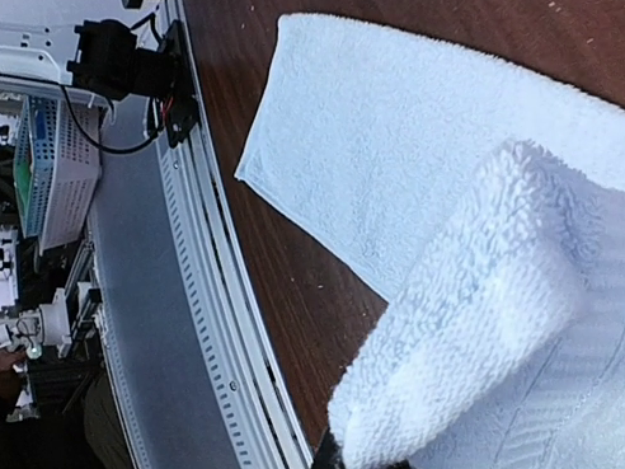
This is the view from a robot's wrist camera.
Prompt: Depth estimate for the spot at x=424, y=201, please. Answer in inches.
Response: 10.4 in

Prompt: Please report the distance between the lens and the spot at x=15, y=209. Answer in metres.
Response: 1.821 m

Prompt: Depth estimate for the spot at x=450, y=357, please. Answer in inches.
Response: 2.7 in

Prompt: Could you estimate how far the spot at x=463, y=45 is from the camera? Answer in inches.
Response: 9.6 in

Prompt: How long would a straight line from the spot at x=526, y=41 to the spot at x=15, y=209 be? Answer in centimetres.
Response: 228.4 cm

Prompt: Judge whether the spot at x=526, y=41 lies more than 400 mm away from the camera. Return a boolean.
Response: false

